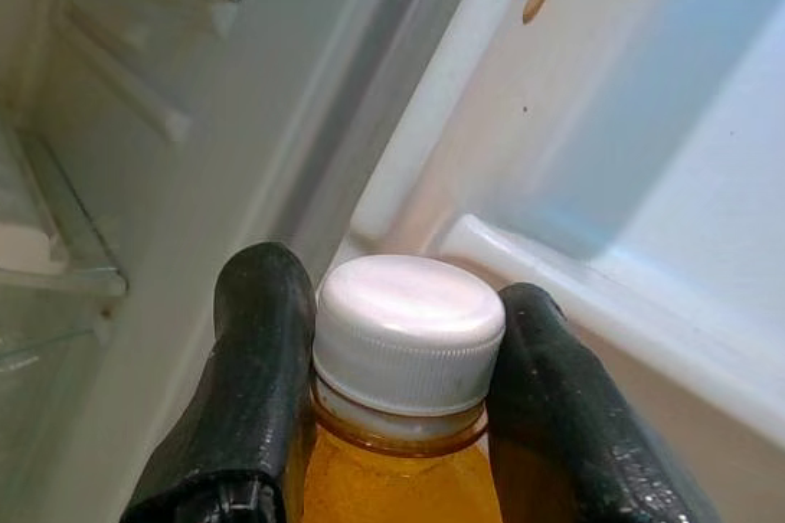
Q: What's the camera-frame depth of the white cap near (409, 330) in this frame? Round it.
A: about 8 cm
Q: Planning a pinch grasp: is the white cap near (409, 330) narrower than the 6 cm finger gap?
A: yep
